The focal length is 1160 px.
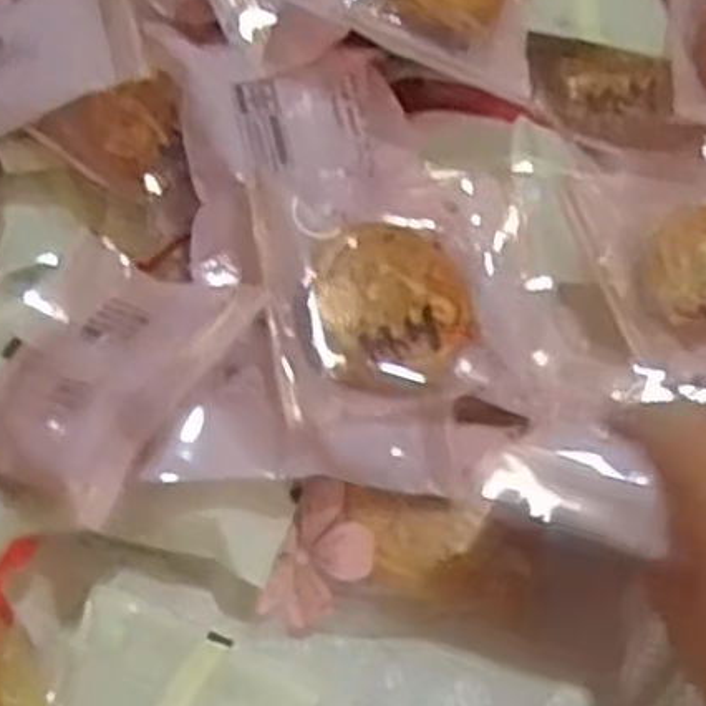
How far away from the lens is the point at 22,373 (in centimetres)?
47.2

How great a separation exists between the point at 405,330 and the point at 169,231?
5.14 inches

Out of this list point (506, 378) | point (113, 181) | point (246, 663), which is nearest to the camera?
point (246, 663)

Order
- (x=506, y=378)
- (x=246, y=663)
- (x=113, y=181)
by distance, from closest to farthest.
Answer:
(x=246, y=663) → (x=506, y=378) → (x=113, y=181)

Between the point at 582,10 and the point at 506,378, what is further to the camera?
the point at 582,10

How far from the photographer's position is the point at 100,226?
1.749ft

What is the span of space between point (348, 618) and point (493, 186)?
195 millimetres

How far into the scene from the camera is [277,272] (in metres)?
0.44

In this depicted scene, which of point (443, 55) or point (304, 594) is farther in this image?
point (443, 55)

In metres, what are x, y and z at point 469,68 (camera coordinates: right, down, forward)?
(0.049, -0.119, 0.501)

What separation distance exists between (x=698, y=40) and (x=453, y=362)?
0.750 ft

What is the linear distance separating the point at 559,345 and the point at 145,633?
20.3 centimetres

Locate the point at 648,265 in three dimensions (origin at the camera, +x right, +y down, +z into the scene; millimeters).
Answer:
(125, -36, 501)

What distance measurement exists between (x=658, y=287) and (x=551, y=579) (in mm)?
139

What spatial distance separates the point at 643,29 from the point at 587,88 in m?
0.04

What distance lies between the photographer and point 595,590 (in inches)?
16.90

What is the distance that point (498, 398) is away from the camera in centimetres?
46.3

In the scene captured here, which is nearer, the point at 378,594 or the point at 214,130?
the point at 378,594

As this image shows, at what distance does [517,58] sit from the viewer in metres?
0.52

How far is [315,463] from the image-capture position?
430 millimetres

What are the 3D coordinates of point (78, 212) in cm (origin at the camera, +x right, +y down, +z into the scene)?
(-12.6, -6.4, 53.2)

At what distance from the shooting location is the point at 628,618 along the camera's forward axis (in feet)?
1.40

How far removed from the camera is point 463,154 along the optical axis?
50.6 centimetres
